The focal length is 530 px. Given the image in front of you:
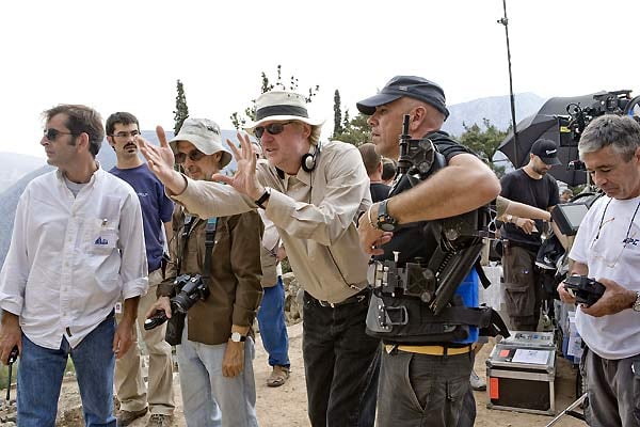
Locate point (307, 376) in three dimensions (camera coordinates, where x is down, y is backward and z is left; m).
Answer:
(0.92, -2.99, 0.07)

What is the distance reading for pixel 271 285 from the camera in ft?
16.2

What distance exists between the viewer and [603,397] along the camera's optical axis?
8.95ft

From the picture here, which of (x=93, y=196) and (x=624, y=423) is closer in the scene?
(x=624, y=423)

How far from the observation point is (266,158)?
2926 mm

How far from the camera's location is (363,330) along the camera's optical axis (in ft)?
9.18

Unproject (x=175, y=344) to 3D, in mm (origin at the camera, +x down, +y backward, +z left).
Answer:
(755, -3068, 836)

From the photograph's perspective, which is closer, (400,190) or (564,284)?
(400,190)

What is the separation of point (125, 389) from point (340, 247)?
2713mm

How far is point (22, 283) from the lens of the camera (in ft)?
9.65

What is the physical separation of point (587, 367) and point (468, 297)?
122cm

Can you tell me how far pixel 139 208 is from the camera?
3215 millimetres

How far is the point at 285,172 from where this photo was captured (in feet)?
9.36

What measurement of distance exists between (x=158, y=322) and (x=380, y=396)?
4.65 feet

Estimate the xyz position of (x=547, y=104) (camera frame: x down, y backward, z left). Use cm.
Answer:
(-184, -894, -383)

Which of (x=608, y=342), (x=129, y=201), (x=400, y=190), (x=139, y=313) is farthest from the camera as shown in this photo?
(x=139, y=313)

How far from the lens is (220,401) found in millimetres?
2934

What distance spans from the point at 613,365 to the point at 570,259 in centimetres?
64

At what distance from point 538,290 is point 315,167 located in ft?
12.3

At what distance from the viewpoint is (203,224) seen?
305cm

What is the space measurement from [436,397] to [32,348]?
2.16m

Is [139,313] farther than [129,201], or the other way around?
[139,313]

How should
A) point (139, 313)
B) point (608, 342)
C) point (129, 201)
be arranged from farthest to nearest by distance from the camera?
point (139, 313), point (129, 201), point (608, 342)
